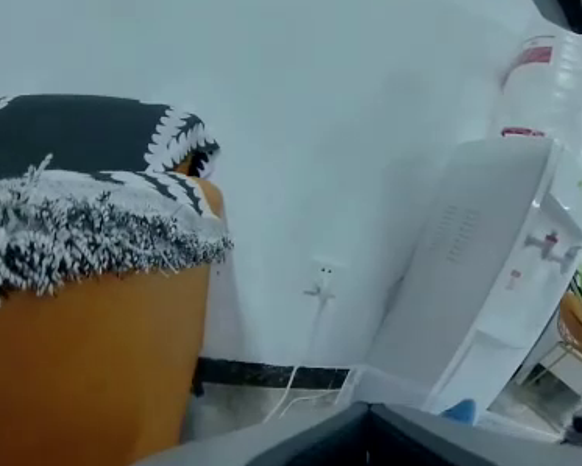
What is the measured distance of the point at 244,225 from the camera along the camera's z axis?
53.4 cm

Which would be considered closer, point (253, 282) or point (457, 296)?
point (457, 296)

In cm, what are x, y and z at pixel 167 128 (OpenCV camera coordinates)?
(-21.5, -18.3, 41.2)

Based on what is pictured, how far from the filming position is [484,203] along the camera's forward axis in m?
0.378

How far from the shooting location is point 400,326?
53.4 cm

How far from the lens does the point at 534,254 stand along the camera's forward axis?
316mm

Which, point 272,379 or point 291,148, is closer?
point 291,148

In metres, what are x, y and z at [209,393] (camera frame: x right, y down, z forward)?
(-0.262, 0.439, 0.596)

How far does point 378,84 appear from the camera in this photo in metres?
0.485

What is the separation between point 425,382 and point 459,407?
0.389 feet

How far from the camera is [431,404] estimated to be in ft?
1.171

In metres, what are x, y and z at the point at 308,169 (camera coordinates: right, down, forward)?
(0.033, -0.136, 0.518)

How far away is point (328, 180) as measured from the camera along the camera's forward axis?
0.526 metres

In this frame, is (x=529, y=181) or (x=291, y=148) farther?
(x=291, y=148)

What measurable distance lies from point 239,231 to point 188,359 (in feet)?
0.930

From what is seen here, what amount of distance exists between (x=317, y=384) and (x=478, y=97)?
0.982 meters

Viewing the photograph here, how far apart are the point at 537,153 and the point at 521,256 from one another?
7.88 inches

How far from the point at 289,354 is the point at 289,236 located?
1.120ft

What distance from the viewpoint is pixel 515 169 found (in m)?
0.320

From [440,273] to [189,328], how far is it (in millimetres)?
538

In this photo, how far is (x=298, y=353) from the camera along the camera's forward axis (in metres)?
0.623
